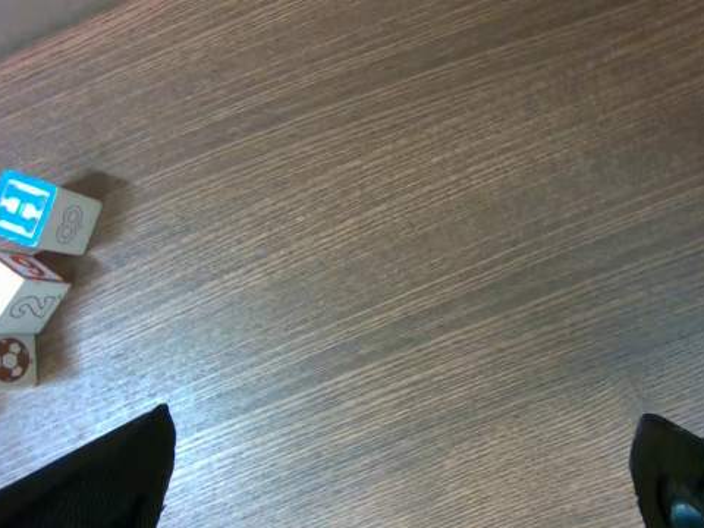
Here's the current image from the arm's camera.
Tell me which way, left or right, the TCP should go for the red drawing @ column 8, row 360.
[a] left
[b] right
a
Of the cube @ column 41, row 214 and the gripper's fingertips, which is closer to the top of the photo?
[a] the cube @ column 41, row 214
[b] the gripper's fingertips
a
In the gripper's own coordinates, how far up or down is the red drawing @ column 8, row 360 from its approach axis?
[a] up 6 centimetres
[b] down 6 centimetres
b
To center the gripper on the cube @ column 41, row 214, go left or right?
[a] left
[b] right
a
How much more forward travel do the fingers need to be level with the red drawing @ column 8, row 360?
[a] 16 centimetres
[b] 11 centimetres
b
